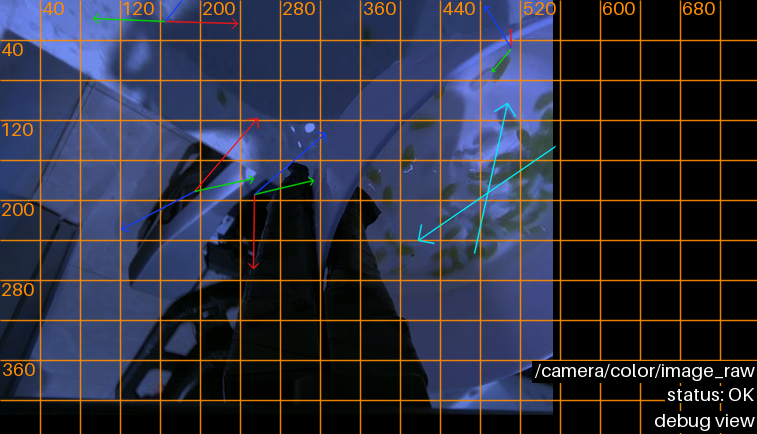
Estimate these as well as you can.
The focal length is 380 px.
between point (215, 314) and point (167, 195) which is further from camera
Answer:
point (167, 195)
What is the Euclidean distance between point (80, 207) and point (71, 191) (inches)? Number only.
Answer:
2.5
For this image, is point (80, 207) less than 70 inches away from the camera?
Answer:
yes
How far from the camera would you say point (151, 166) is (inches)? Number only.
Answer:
44.9
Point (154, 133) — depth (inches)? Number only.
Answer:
42.3
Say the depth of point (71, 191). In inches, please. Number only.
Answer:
44.8
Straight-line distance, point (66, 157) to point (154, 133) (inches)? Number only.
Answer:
10.4
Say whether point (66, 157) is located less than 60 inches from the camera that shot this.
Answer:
yes
